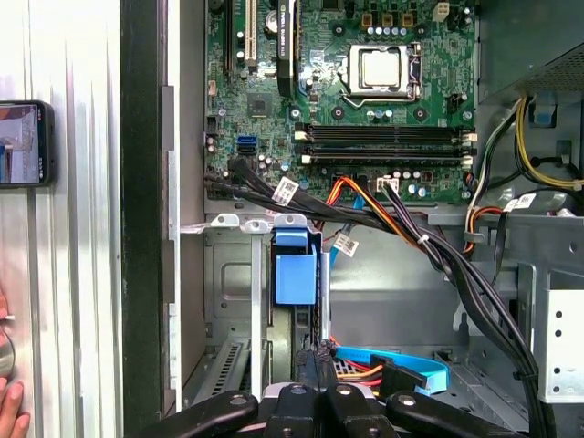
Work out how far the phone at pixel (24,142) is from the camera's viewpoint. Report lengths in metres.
0.33 metres or so.
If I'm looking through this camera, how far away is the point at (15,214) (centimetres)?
The point at (15,214) sits about 35 centimetres away.
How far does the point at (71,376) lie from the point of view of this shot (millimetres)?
About 353 millimetres from the camera.
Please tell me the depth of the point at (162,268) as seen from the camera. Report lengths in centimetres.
Approximately 18 centimetres.
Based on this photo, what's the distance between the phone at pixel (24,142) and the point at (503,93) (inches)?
Straight line: 17 inches.
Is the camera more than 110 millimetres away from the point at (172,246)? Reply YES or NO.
YES
